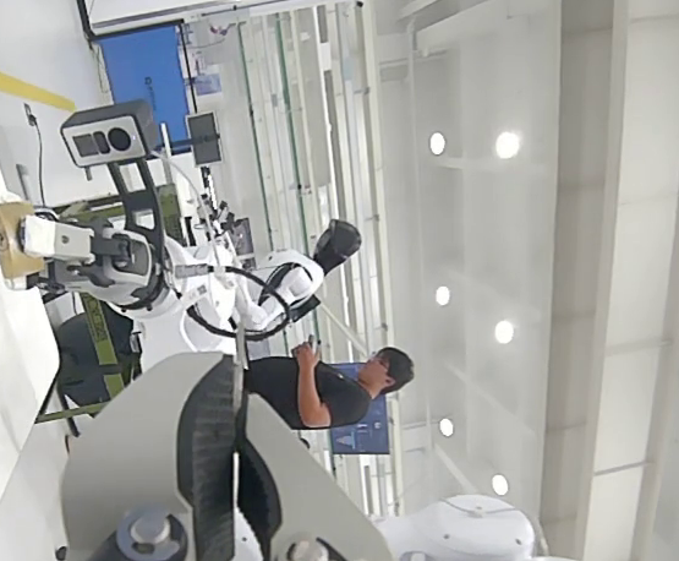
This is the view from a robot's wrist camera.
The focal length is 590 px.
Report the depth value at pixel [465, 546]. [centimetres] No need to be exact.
57 cm.
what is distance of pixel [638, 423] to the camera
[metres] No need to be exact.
4.09 m.
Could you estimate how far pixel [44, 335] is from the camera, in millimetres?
716 mm.
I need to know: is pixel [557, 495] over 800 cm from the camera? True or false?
False.
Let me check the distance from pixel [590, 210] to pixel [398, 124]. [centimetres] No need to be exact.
225 cm.
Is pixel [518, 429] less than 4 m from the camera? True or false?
False.
